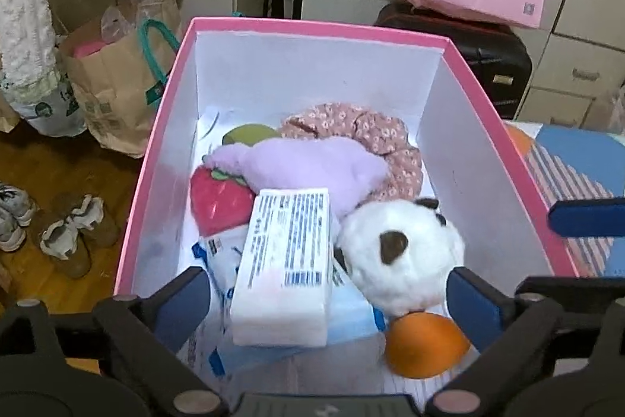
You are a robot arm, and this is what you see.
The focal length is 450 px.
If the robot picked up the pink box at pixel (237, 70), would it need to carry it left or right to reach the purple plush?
right
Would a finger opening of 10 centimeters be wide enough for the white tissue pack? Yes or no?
yes
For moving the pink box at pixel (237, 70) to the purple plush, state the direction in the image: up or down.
down
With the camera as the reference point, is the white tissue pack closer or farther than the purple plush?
closer
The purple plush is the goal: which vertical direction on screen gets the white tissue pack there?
up
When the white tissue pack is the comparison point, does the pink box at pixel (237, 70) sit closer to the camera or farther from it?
farther
